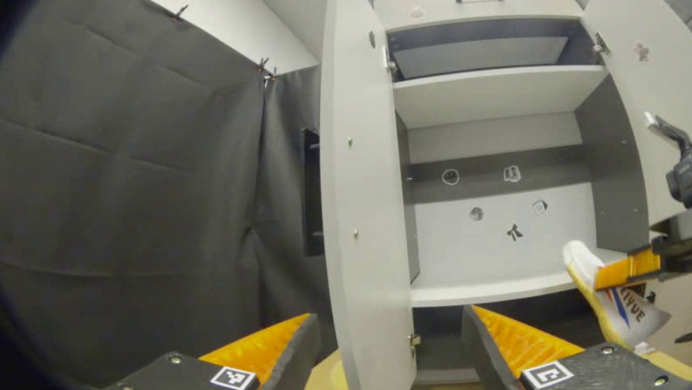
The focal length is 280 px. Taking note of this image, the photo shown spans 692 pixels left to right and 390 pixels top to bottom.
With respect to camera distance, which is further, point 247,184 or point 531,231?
point 247,184

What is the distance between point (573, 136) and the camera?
510 millimetres

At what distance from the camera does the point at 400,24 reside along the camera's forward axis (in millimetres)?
482

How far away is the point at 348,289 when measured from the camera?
233mm

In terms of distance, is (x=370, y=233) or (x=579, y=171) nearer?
(x=370, y=233)

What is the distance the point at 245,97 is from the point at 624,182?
1.328 metres

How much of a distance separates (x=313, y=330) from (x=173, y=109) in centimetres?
95.8

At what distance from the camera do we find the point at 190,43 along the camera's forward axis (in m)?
0.812

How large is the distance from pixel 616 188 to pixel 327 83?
0.581 metres

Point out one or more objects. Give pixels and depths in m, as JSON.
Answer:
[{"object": "shoe cabinet", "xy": [486, 92], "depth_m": 0.473}]

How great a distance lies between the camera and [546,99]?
1.557ft

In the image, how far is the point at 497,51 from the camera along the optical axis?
20.67 inches

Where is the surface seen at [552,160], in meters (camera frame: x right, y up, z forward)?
(0.491, 0.085, 0.528)

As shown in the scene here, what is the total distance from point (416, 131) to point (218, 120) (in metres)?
0.760

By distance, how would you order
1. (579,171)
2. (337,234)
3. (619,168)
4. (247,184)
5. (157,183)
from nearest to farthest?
(337,234), (619,168), (579,171), (157,183), (247,184)

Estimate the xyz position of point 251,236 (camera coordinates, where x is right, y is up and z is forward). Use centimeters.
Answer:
(-38.3, -18.9, 106.9)

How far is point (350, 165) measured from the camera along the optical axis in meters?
0.269

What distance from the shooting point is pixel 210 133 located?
3.079ft
